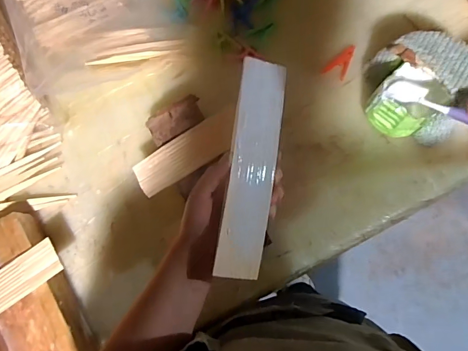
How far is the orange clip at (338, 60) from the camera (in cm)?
56.9
